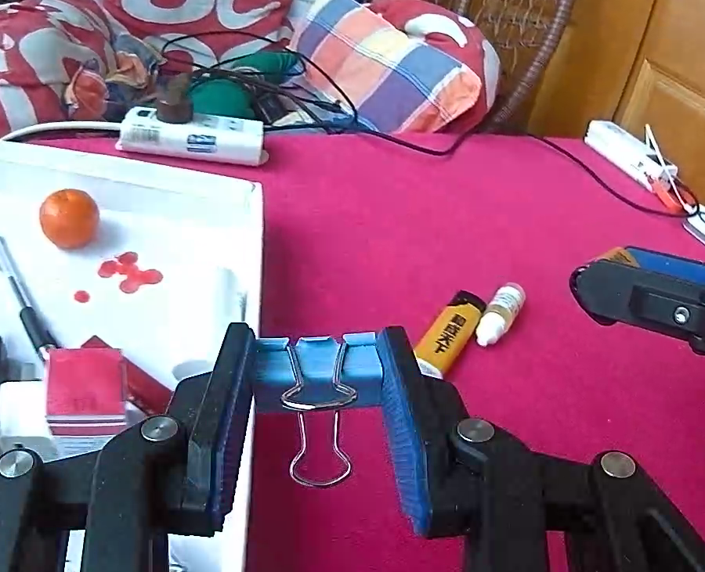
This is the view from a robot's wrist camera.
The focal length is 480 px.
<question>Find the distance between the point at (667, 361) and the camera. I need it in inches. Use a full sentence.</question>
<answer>The point at (667, 361) lies at roughly 13.3in from the camera.</answer>
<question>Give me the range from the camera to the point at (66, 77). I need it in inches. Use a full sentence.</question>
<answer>Looking through the camera, the point at (66, 77) is about 15.4in away.</answer>
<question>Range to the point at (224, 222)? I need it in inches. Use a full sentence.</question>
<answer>The point at (224, 222) is at a depth of 13.0in.</answer>
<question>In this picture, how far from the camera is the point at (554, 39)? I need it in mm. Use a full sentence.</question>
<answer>From the viewpoint of this photo, the point at (554, 39) is 586mm away.</answer>
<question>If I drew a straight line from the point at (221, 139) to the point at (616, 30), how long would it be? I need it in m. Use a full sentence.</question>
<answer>The estimated distance from the point at (616, 30) to the point at (221, 139) is 0.663m.</answer>
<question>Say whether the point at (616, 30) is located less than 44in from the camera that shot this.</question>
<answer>Yes.</answer>
